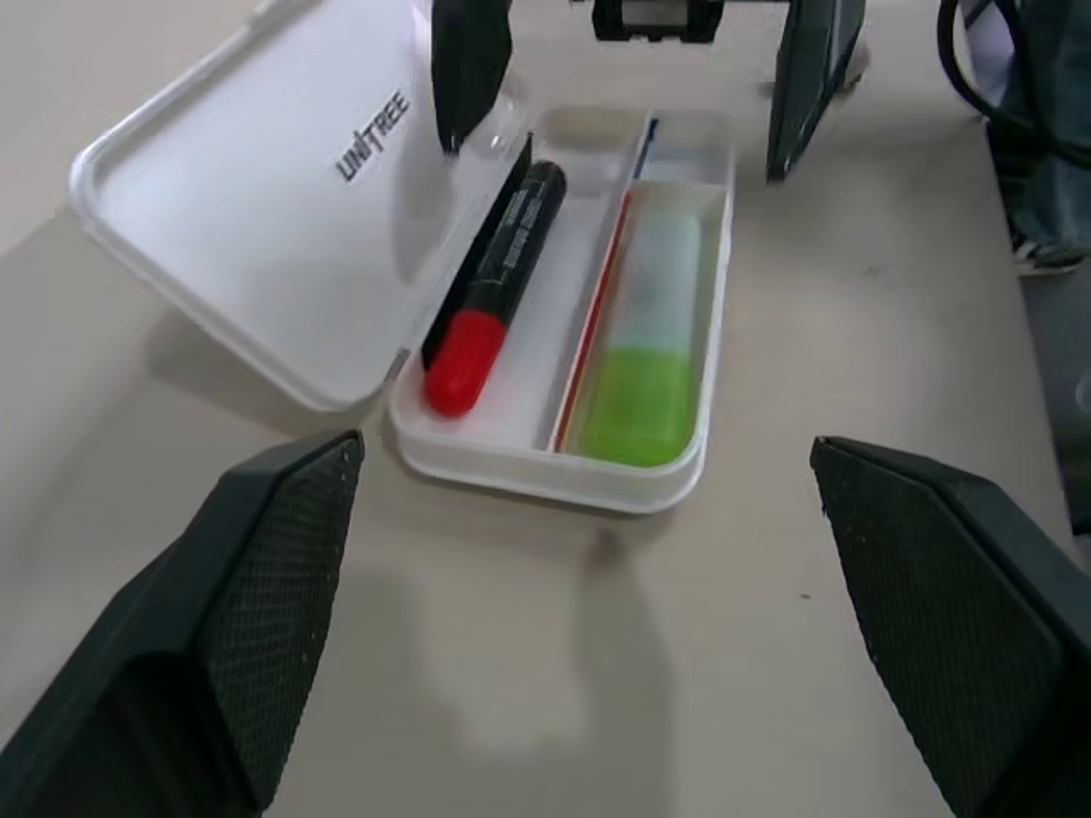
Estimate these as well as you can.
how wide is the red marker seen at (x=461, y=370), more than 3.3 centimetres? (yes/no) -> no
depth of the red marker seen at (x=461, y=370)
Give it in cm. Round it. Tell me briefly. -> Looks like 19 centimetres.
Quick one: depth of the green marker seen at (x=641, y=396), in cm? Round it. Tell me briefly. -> 18 centimetres.
